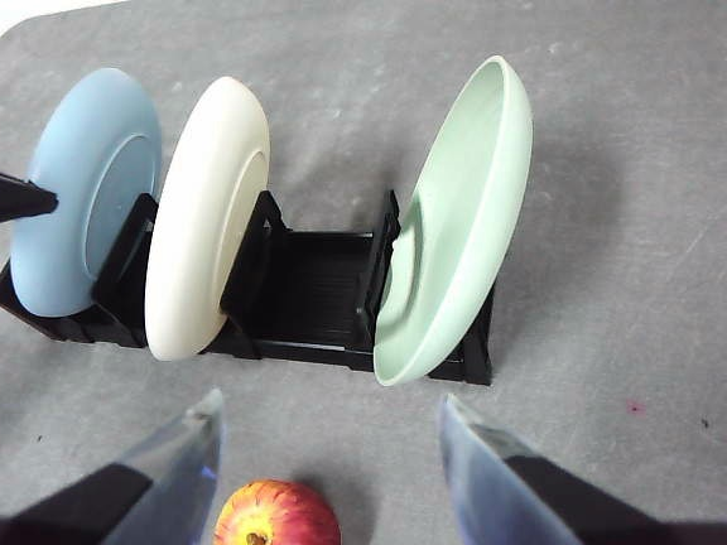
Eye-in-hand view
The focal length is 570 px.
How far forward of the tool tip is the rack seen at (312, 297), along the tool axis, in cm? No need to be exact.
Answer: 32 centimeters
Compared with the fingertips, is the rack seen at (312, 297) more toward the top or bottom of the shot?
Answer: top
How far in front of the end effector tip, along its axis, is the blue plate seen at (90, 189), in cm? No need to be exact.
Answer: 28 centimeters
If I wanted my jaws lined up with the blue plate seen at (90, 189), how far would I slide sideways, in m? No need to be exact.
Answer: 0.17 meters to the left
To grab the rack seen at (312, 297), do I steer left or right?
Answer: left
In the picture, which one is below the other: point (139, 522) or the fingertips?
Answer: point (139, 522)
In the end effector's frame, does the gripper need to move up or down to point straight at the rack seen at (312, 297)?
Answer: down
